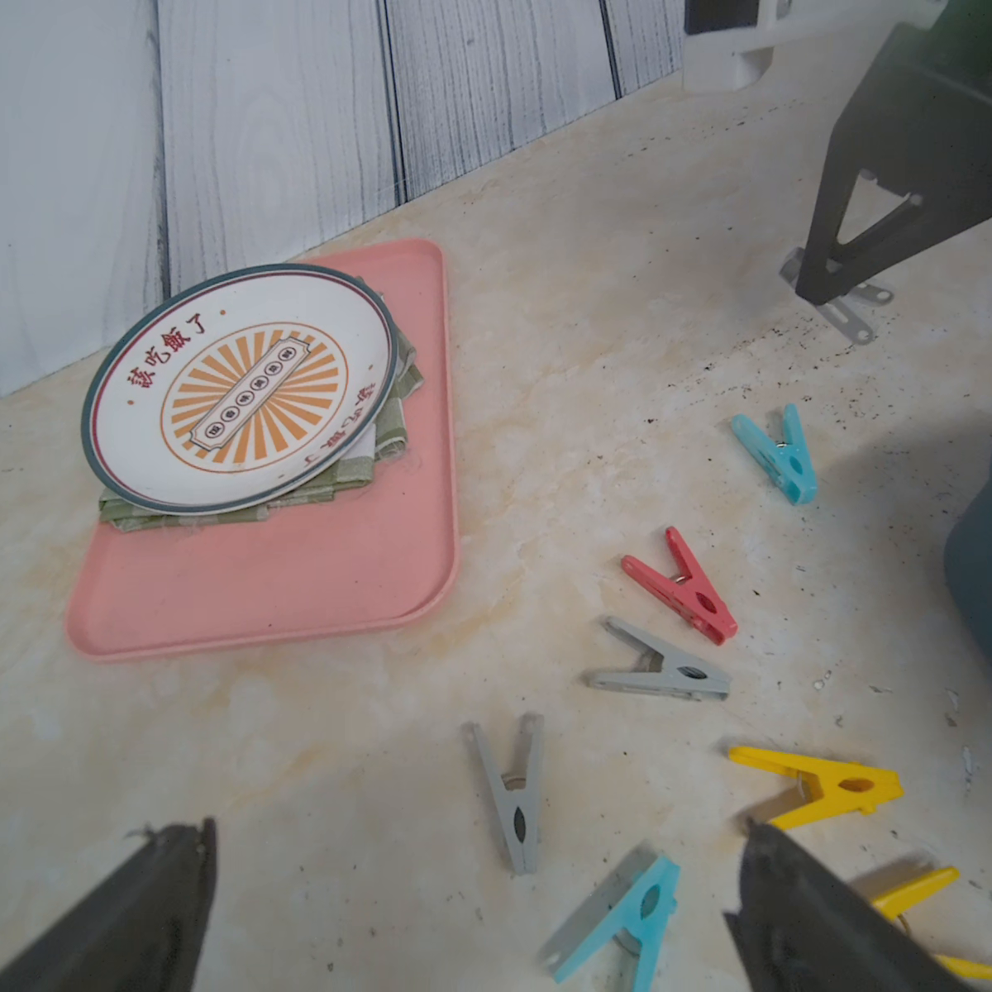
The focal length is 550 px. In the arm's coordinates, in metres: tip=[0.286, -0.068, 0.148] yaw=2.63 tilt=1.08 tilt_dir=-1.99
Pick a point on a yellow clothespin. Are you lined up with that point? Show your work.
Yellow clothespin: pixel (847, 787)
Going straight down, the gripper lands at: (515, 890)
Gap right in the image ≈ 0.126 m
Gap up in the image ≈ 0.028 m
Image right, in the arm's axes = (cos(yaw), sin(yaw)) = (cos(2.63), sin(2.63)) = (-0.872, 0.490)
Image up, in the arm's axes = (-sin(yaw), cos(yaw)) = (-0.490, -0.872)
Move = gap right × image right + gap up × image up = 0.126 × (-0.872, 0.490) + 0.028 × (-0.490, -0.872) = (-0.124, 0.037) m
Target = tip + move = (0.286, -0.068) + (-0.124, 0.037) = (0.162, -0.031) m
Length of the move = √((-0.124)² + 0.037²) = 0.129 m
Lined up (within 0.02 m)? 0.129 ≥ 0.02, so no
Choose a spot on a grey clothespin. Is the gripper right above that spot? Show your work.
Grey clothespin: pixel (517, 790)
Going straight down, the gripper lands at: (515, 890)
Gap right in the image ≈ 0.004 m
Gap up in the image ≈ 0.030 m
Image right, in the arm's axes = (cos(yaw), sin(yaw)) = (cos(2.63), sin(2.63)) = (-0.872, 0.490)
Image up, in the arm's axes = (-sin(yaw), cos(yaw)) = (-0.490, -0.872)
Move = gap right × image right + gap up × image up = 0.004 × (-0.872, 0.490) + 0.030 × (-0.490, -0.872) = (-0.018, -0.024) m
Target = tip + move = (0.286, -0.068) + (-0.018, -0.024) = (0.268, -0.092) m
Length of the move = √((-0.018)² + (-0.024)²) = 0.030 m
Lined up (within 0.02 m)? 0.030 ≥ 0.02, so no
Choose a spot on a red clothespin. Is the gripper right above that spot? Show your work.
Red clothespin: pixel (688, 593)
Going straight down, the gripper lands at: (515, 890)
Gap right in the image ≈ 0.085 m
Gap up in the image ≈ 0.103 m
Image right, in the arm's axes = (cos(yaw), sin(yaw)) = (cos(2.63), sin(2.63)) = (-0.872, 0.490)
Image up, in the arm's axes = (-sin(yaw), cos(yaw)) = (-0.490, -0.872)
Move = gap right × image right + gap up × image up = 0.085 × (-0.872, 0.490) + 0.103 × (-0.490, -0.872) = (-0.125, -0.048) m
Target = tip + move = (0.286, -0.068) + (-0.125, -0.048) = (0.161, -0.116) m
Length of the move = √((-0.125)² + (-0.048)²) = 0.134 m
Lined up (within 0.02 m)? 0.134 ≥ 0.02, so no
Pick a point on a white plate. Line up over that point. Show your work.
White plate: pixel (246, 380)
Going straight down, the gripper lands at: (515, 890)
Gap right in the image ≈ -0.154 m
Gap up in the image ≈ 0.262 m
Image right, in the arm's axes = (cos(yaw), sin(yaw)) = (cos(2.63), sin(2.63)) = (-0.872, 0.490)
Image up, in the arm's axes = (-sin(yaw), cos(yaw)) = (-0.490, -0.872)
Move = gap right × image right + gap up × image up = -0.154 × (-0.872, 0.490) + 0.262 × (-0.490, -0.872) = (0.006, -0.304) m
Target = tip + move = (0.286, -0.068) + (0.006, -0.304) = (0.292, -0.372) m
Length of the move = √(0.006² + (-0.304)²) = 0.304 m
Lined up before moving (within 0.02 m)? 0.304 ≥ 0.02, so no
